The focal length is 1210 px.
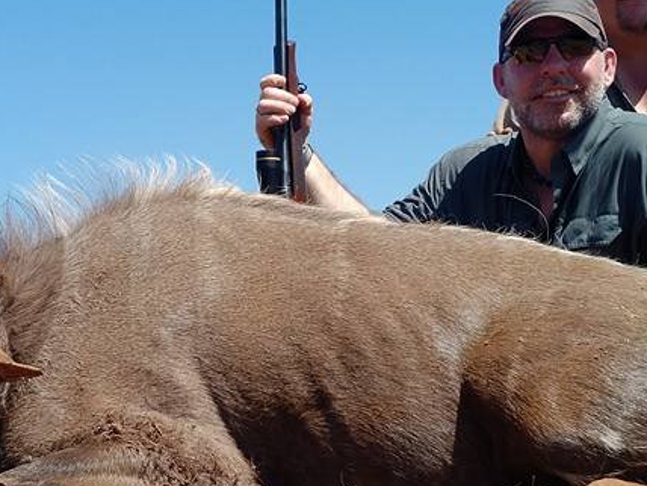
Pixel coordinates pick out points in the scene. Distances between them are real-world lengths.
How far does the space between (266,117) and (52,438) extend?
2.92 meters

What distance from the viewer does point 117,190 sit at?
5421mm

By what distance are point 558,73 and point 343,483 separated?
7.94 feet

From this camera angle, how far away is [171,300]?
4.87 meters

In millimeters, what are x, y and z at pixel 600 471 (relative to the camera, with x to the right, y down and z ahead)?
(995, 823, 4507)

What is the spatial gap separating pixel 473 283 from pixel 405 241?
1.23 ft

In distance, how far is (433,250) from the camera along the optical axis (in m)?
5.09

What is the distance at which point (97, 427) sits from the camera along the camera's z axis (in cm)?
452

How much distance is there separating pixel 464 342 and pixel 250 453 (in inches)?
37.2

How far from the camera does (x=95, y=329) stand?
15.7 feet

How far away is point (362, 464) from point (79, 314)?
1.27m

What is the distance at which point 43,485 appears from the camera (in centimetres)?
422

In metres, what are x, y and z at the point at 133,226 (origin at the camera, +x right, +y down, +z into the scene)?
(-0.82, -0.07, 5.19)

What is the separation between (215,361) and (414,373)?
78cm

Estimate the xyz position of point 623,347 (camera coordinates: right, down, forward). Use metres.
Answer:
(1.11, 0.39, 4.63)

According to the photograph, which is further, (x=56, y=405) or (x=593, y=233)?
(x=593, y=233)

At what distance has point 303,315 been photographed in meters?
4.84

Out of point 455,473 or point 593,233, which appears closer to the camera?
point 455,473

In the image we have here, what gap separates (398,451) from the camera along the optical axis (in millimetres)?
4730

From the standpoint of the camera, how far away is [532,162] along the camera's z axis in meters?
6.35
